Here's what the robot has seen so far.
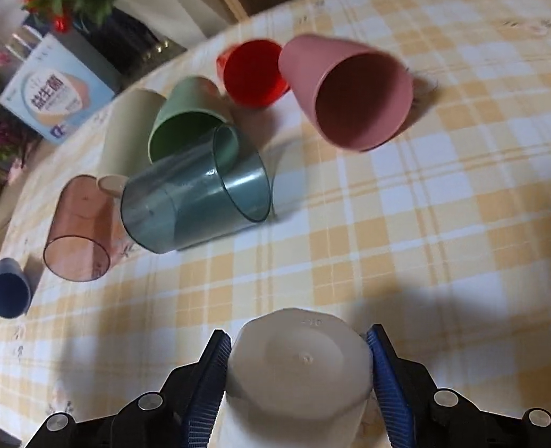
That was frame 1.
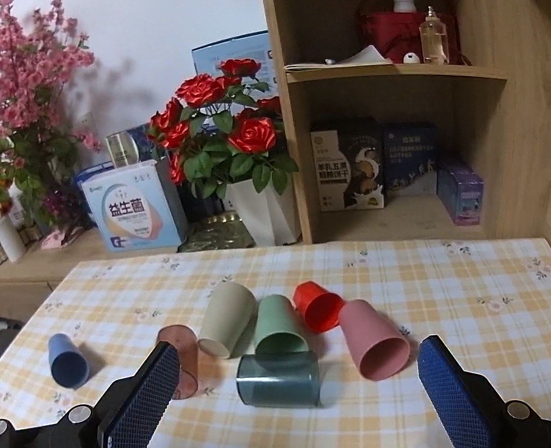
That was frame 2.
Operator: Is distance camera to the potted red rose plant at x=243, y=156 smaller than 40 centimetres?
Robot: No
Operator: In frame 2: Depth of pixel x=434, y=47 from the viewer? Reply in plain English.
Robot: About 54.5 centimetres.
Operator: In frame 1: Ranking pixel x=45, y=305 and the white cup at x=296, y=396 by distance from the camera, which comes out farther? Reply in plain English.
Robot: I'd go with pixel x=45, y=305.
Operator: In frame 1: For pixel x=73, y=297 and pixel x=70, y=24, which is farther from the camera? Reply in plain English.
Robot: I think pixel x=70, y=24.
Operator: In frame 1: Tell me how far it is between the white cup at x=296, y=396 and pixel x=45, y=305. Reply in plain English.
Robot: It's about 39.7 centimetres.
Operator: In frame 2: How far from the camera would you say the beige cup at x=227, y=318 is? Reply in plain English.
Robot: About 46.1 centimetres.
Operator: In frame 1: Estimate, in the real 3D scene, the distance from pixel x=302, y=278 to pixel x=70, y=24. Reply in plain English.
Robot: It comes to 55.4 centimetres.
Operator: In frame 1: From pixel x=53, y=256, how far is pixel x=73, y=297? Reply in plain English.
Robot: roughly 7.6 centimetres
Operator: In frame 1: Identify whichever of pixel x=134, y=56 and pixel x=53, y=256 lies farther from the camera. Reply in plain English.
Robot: Farther: pixel x=134, y=56
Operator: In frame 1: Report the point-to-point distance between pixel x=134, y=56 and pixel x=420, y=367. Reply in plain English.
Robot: That's roughly 87.0 centimetres.
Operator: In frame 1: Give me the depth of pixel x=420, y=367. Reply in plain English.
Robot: Depth: 8.2 centimetres.
